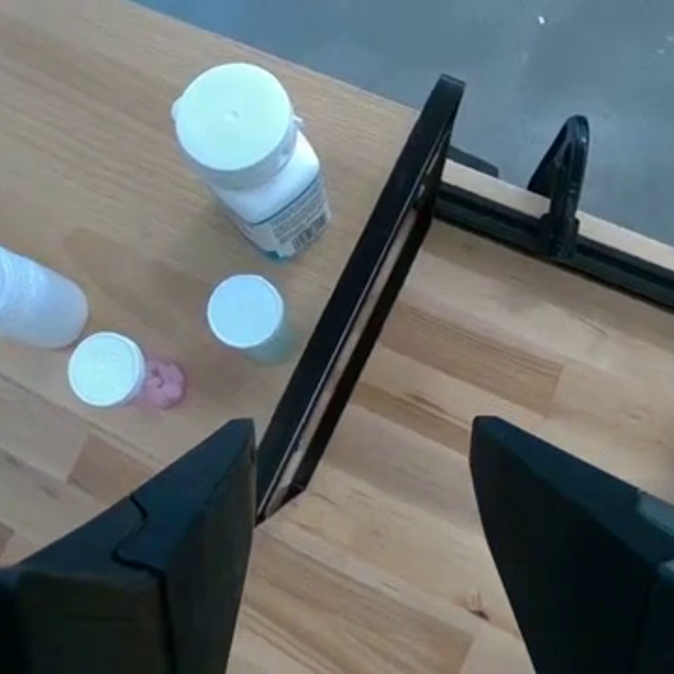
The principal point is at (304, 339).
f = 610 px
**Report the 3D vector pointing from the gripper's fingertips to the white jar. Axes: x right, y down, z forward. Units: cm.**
[-3.3, -7.7, 8.9]

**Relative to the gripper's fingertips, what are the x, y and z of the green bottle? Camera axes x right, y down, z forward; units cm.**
[-3.4, -2.7, 10.2]

